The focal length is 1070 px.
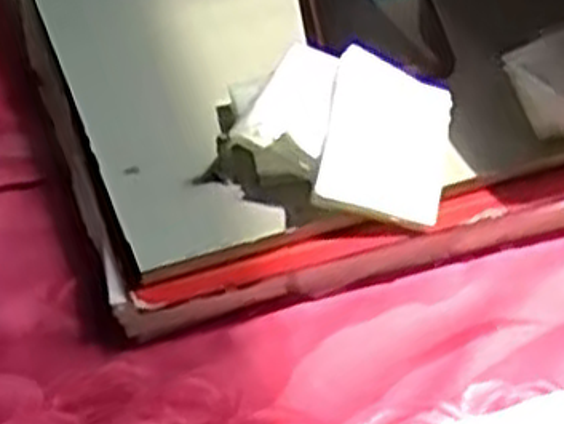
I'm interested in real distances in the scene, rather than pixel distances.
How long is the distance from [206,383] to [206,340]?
34 millimetres

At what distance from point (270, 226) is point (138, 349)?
0.308 ft

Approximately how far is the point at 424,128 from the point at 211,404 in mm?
184

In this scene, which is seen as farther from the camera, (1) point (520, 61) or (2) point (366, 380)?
(1) point (520, 61)

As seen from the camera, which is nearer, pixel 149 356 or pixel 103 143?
pixel 149 356

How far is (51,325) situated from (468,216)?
0.734ft

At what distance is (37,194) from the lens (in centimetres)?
65.1

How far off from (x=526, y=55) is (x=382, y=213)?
129 millimetres

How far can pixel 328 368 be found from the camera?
511mm

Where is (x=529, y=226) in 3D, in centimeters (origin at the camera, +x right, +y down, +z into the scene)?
(13.0, 0.8, 56.6)

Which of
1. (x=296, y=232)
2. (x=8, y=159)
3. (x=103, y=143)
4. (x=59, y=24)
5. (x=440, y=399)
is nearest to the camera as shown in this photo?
(x=440, y=399)

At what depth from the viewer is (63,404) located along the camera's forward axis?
51.5 cm

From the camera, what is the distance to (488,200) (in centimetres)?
56.0

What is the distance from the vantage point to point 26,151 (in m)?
0.688

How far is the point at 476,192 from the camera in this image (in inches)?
21.97

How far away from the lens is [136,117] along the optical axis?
2.110 ft

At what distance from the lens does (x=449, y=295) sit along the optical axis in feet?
1.793

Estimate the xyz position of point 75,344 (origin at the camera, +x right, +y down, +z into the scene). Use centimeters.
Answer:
(-10.5, 6.8, 54.4)

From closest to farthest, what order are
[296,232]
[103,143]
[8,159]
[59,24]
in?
1. [296,232]
2. [103,143]
3. [8,159]
4. [59,24]

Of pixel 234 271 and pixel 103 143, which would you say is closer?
pixel 234 271

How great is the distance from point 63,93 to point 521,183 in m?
0.314

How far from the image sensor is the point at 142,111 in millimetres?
647

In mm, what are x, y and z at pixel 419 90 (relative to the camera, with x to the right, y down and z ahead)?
(73, -64, 574)
